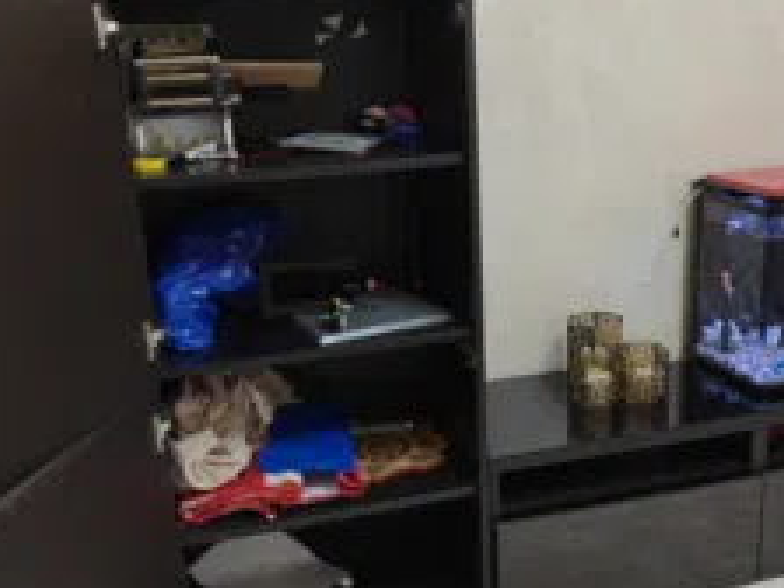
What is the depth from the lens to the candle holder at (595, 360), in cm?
206.4
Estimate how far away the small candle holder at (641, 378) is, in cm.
205.5
